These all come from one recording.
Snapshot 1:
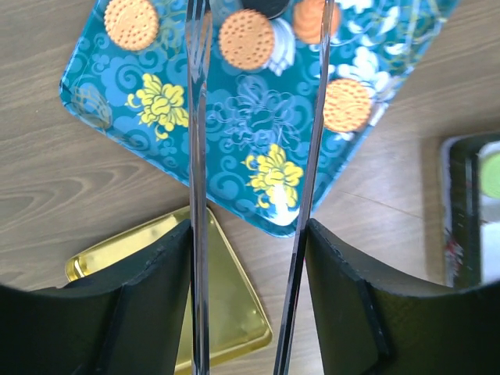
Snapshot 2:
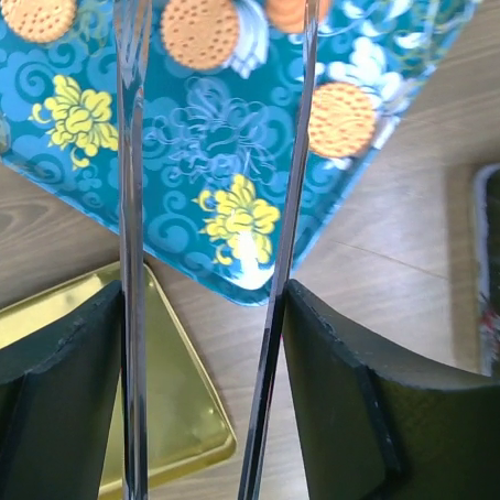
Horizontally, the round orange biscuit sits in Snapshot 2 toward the right.
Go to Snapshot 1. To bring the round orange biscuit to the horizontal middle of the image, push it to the left.
